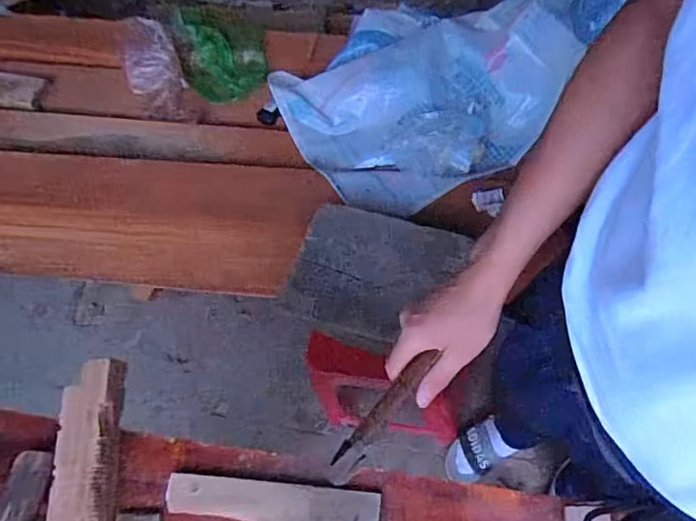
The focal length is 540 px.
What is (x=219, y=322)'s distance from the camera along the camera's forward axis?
1691 millimetres

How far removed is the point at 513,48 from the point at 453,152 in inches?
10.59

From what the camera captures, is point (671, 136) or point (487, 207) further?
point (487, 207)

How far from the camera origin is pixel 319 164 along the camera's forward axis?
50.74 inches

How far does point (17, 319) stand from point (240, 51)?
1007 mm

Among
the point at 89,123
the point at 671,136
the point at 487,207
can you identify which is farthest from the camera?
the point at 89,123

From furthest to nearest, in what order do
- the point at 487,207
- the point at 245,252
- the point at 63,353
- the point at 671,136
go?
the point at 63,353, the point at 245,252, the point at 487,207, the point at 671,136

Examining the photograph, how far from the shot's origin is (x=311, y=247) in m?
1.03

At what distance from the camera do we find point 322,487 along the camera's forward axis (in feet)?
1.76

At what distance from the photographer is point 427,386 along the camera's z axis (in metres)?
0.50

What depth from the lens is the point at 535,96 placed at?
1.16 metres

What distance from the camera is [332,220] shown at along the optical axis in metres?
1.05

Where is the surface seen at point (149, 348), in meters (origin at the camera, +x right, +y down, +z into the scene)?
(-0.577, 0.264, 1.696)

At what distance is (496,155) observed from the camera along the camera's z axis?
1.18 m

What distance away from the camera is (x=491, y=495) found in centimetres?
50.8

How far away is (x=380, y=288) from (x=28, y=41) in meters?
1.47

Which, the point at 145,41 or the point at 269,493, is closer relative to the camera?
the point at 269,493

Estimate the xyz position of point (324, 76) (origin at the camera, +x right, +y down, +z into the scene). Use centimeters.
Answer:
(-5.2, -45.6, 137.3)

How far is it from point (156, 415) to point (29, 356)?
17.44 inches

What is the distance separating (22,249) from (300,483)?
1.39 metres

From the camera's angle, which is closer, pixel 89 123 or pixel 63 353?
pixel 89 123

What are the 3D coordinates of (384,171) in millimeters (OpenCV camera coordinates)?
(87, -203, 1240)

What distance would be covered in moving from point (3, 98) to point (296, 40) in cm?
91.8
